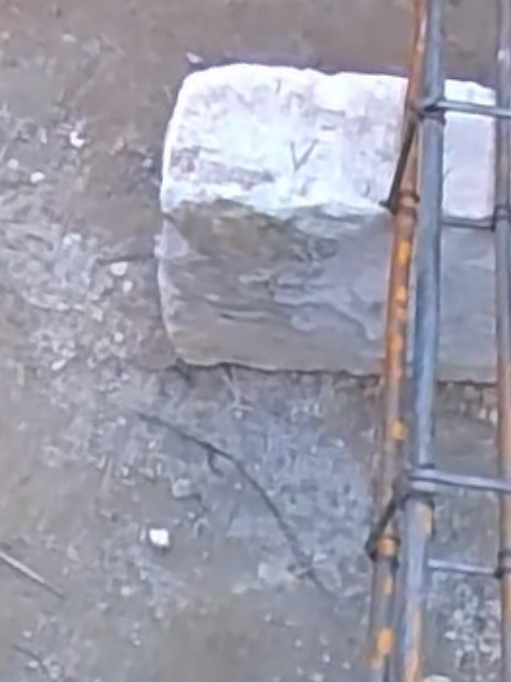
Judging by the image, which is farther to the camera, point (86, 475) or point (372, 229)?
point (86, 475)

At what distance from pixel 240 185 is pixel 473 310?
16.8cm

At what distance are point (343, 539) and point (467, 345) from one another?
151 millimetres

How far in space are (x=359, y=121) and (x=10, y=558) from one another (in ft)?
1.131

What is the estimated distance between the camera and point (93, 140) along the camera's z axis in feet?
3.040

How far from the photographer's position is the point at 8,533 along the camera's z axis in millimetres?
736

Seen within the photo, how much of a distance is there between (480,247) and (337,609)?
24.5 centimetres

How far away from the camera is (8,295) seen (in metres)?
0.846

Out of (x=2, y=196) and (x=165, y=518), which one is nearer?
(x=165, y=518)

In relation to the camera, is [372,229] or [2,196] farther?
[2,196]

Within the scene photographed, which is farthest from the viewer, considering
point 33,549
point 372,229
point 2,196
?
point 2,196

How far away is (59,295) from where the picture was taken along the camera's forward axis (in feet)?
2.787

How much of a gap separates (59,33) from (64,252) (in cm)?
24.5

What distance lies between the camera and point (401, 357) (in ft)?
1.864

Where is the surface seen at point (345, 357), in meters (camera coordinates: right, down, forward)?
(0.061, 0.011, 0.779)

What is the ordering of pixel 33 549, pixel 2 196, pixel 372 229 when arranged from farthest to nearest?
1. pixel 2 196
2. pixel 33 549
3. pixel 372 229

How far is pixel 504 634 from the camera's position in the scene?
724 millimetres

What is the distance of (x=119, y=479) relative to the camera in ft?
2.516

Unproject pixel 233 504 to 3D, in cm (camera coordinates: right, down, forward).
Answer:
(-1.5, 10.8, 76.3)

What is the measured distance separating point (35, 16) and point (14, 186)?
0.668ft

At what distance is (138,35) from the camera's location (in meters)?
1.006

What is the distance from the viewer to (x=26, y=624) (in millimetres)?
707

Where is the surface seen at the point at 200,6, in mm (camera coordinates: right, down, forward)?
(-49, -300, 1040)
